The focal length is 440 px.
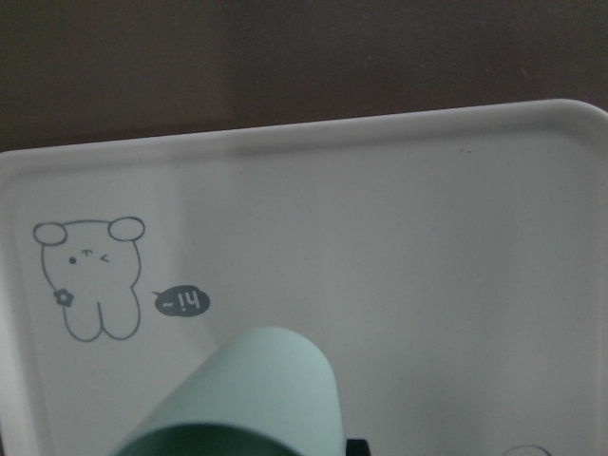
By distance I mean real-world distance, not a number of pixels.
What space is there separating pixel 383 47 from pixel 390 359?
14.6 centimetres

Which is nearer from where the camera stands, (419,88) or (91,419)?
(419,88)

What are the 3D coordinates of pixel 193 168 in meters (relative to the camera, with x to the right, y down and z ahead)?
(-0.053, -0.028, 0.209)

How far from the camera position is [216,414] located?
0.381 ft

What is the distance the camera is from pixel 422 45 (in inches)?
7.59

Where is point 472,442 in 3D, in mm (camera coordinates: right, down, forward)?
(82, 105, 213)

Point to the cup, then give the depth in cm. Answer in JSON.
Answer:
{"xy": [246, 399], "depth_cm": 12.4}

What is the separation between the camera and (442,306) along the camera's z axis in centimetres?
20.6

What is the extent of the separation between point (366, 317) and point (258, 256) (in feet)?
0.196

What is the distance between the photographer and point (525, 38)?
18.8 centimetres

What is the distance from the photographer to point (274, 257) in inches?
8.34

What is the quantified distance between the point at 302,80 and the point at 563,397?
192 millimetres

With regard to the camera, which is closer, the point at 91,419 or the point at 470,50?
the point at 470,50

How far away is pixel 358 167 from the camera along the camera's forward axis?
0.658ft

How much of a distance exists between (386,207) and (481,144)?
49 mm

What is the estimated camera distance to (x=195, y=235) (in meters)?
0.215

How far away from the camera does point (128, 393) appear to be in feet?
0.760

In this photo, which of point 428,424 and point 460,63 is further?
point 428,424
